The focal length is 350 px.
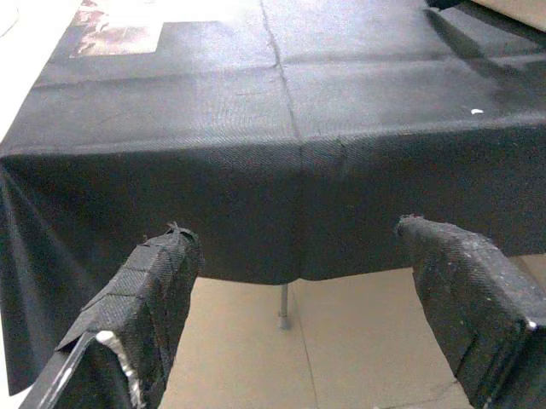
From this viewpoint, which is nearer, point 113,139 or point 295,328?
point 113,139

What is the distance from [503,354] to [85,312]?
77mm

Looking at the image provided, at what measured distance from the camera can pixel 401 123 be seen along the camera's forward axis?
0.248 metres

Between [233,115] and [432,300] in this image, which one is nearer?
[432,300]

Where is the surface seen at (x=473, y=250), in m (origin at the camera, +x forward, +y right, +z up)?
(0.074, 0.042, -0.010)

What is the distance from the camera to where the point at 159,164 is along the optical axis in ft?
0.806

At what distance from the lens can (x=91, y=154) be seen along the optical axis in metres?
0.242

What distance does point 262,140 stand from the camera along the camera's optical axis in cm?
24.5

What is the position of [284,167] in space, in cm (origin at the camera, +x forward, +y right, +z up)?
(24.4, 0.6, 2.5)

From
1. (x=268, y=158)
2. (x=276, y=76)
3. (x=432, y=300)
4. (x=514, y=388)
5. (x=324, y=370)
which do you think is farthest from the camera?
(x=324, y=370)

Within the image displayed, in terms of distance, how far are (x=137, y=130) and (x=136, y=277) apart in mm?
209

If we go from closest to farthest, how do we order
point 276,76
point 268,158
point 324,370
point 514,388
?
point 514,388 → point 268,158 → point 276,76 → point 324,370

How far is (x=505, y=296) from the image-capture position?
0.205 ft

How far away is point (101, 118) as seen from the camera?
26.4cm

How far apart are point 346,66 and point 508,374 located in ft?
0.942

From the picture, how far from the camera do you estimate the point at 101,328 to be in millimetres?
58

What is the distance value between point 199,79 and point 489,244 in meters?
0.274

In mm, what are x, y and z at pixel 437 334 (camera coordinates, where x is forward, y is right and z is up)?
(85, 39, -32)

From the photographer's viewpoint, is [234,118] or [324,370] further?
[324,370]

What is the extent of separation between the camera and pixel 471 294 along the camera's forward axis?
70 millimetres

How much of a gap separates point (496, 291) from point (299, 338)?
0.799 metres

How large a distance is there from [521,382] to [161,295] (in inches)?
2.76

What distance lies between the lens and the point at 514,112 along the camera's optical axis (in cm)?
25.2
